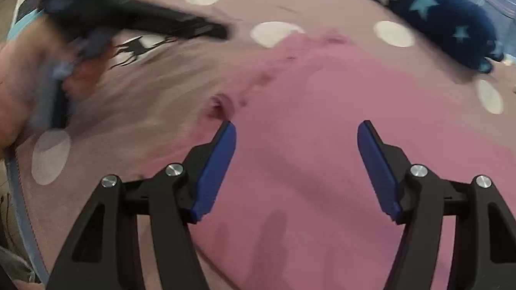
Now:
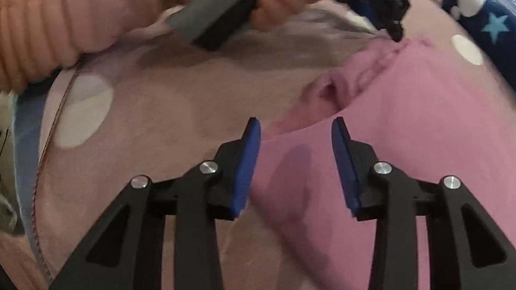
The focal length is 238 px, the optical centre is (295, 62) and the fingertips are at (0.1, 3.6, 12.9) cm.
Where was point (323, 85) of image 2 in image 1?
[212, 106]
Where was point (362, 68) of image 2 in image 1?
[247, 84]
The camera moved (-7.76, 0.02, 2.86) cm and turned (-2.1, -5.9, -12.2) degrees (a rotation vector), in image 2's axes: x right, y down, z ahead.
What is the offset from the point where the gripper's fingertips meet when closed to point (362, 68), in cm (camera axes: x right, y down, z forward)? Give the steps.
Same point in image 1: (247, 84)
Lens distortion: small
Without the rotation = (247, 84) rotated by (2.1, 5.9, 12.2) degrees = (269, 67)
Parallax in x = 269 − 362 = -93 px
Pixels from centre = 269 − 295 = -26 px
Depth = (focal length × move right − pixels from centre × move ahead) ÷ parallax = (238 × (-7.76) − (-26) × 2.86) ÷ (-93) = (-1846.88 − (-74.36)) ÷ (-93) = -1772.52 ÷ (-93) = 19.1 cm
Right of the camera = (x − centre x) × depth ÷ focal length = (362 − 295) × 19.1 ÷ 238 = 5.4 cm
Down from the camera = (y − centre y) × depth ÷ focal length = (68 − 62) × 19.1 ÷ 238 = 0.5 cm
From the fingertips = (right, down, depth) − fingertips = (5.4, 0.5, 19.1) − (0.1, 3.6, 12.9) = (5.3, -3.1, 6.2) cm
Between the fingers? no
